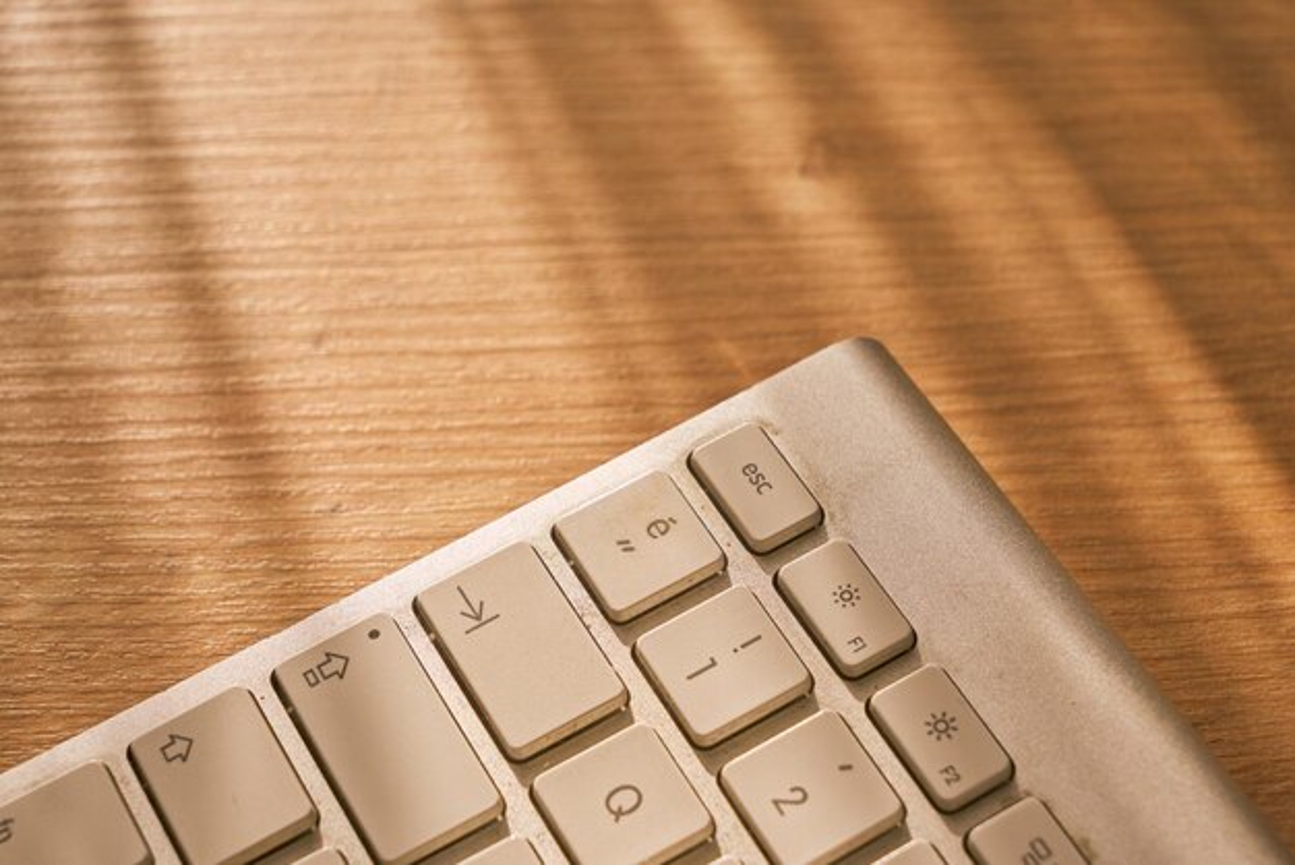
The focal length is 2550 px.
> The length of the white keyboard key located at <522, 650> is what (centimeters)? Reply in plain English.
Based on the photo, the length of the white keyboard key located at <522, 650> is estimated at 2.4 centimeters.
